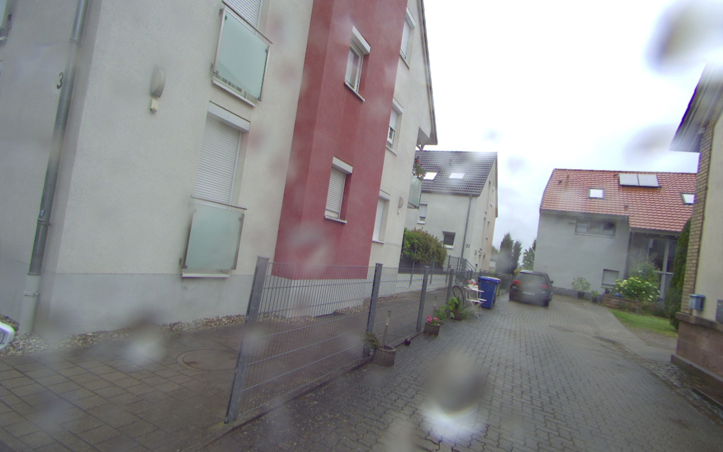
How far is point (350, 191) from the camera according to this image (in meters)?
8.65

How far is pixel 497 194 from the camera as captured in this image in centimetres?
3199

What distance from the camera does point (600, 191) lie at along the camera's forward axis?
28028 millimetres

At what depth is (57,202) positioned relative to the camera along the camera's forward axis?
13.9 feet

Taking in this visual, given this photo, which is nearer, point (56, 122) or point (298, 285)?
point (56, 122)

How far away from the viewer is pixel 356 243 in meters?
9.21

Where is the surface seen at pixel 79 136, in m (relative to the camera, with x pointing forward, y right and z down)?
(4.18, -3.19, -1.08)

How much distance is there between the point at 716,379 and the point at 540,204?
71.8 ft

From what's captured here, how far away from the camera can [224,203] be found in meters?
6.30

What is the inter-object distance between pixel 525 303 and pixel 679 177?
19996 millimetres

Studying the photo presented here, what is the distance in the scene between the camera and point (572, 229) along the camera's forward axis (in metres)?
26.5

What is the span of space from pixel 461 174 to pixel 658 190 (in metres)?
13.8

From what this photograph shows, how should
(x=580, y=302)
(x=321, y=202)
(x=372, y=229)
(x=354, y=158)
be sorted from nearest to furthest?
1. (x=321, y=202)
2. (x=354, y=158)
3. (x=372, y=229)
4. (x=580, y=302)

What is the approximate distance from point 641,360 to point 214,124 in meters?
10.3

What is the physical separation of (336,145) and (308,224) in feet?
5.85

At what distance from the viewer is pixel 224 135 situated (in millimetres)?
6118

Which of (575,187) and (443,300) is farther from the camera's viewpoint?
(575,187)

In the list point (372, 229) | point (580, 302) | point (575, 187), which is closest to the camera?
point (372, 229)

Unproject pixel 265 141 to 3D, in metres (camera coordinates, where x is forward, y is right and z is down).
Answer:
(6.73, -1.77, -1.66)

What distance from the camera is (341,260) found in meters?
8.68

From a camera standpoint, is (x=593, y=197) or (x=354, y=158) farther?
(x=593, y=197)

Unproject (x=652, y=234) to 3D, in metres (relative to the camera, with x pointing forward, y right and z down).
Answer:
(23.43, 18.23, -0.08)

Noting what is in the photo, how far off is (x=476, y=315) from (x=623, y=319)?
10.0 m
